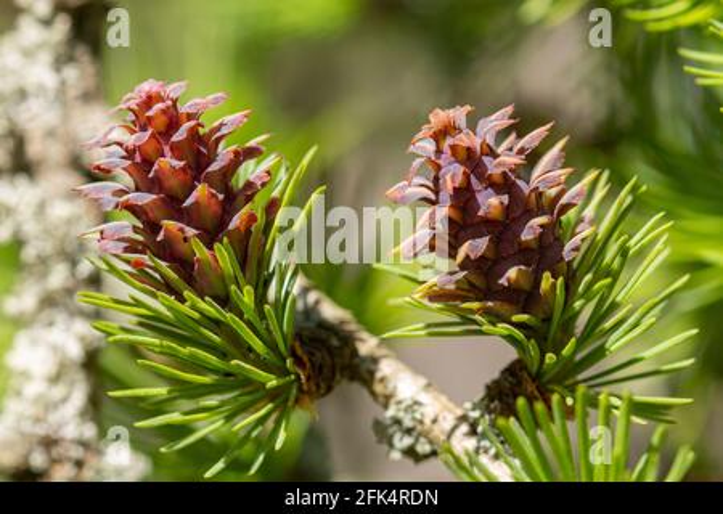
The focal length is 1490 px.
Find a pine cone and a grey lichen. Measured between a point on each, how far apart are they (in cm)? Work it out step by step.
Pine cone: pixel (177, 185), depth ≈ 15.1 cm
Grey lichen: pixel (404, 431), depth ≈ 16.7 cm
Difference across the image ≈ 3.6 cm
Depth difference = 16.7 − 15.1 = 1.6 cm
Total distance = √(difference across the image² + depth difference²) = √(3.6² + 1.6²) = 3.9 cm
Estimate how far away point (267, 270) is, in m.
0.159
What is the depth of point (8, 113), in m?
0.209
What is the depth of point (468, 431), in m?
0.158
